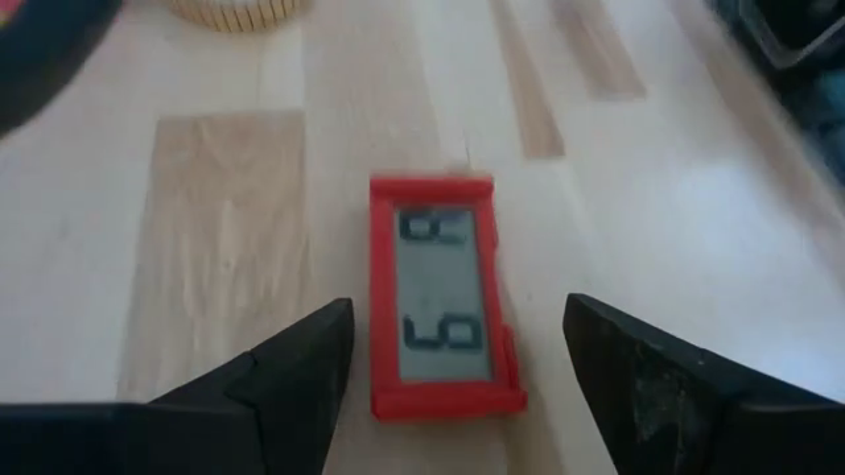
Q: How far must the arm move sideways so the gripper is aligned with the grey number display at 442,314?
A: Left 0.006 metres.
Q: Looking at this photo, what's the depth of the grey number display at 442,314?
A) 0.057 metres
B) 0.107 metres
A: B
